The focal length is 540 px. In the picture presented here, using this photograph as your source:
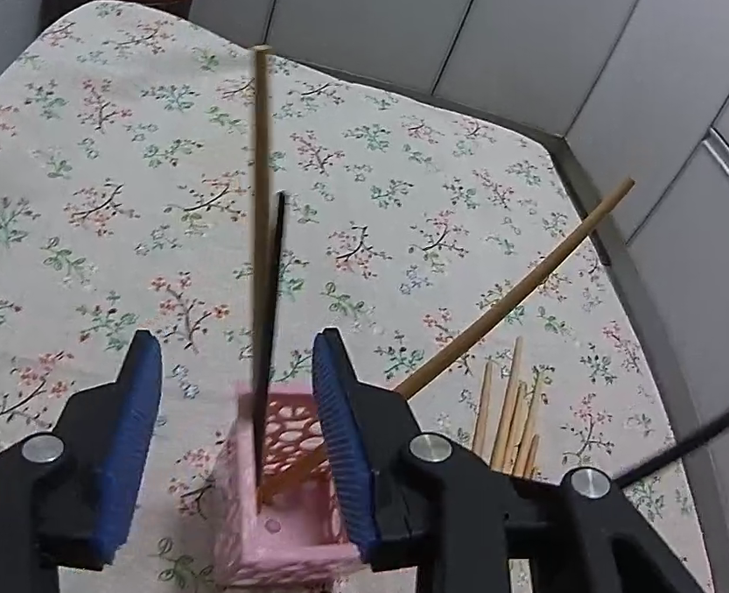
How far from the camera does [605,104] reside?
1.172 meters

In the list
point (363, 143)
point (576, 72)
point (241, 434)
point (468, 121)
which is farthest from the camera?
point (576, 72)

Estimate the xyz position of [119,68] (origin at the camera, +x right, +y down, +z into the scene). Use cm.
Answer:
(-22.5, -21.2, 43.4)

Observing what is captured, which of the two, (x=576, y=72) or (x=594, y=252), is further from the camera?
(x=576, y=72)

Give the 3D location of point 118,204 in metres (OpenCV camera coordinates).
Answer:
(-0.182, -0.067, 0.367)

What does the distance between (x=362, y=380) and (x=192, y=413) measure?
0.117 m

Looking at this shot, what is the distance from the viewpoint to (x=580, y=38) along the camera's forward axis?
110.0 cm

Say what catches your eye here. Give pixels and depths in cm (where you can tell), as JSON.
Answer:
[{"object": "pink basket", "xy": [277, 541]}, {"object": "floral tablecloth", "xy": [89, 197], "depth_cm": 36.0}]

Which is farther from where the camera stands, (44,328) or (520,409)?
(520,409)

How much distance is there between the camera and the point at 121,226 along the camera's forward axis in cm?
35.7

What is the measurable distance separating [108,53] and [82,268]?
248 millimetres

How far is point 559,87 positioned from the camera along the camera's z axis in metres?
1.205

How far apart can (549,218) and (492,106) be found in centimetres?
76.7

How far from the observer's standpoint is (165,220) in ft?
1.237

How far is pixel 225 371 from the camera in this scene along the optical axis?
12.88 inches

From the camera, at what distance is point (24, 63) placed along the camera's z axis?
0.367 metres

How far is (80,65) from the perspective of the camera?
1.334 feet

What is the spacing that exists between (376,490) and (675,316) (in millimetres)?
1059
